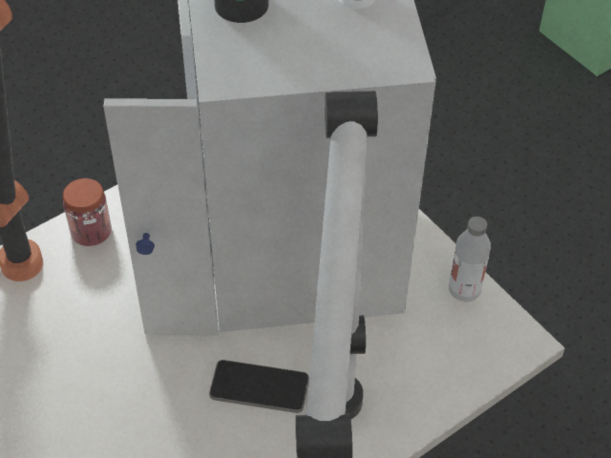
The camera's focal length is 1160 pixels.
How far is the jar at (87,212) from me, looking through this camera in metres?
1.96 meters
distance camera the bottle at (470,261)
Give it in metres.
1.88 meters
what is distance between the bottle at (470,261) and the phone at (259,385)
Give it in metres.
0.39 meters
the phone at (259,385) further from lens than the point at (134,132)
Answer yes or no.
yes
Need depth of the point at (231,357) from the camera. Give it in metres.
1.90 meters
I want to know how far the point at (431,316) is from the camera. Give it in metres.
1.95 meters
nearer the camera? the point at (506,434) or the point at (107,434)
the point at (107,434)
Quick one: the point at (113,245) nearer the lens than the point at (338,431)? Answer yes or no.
no
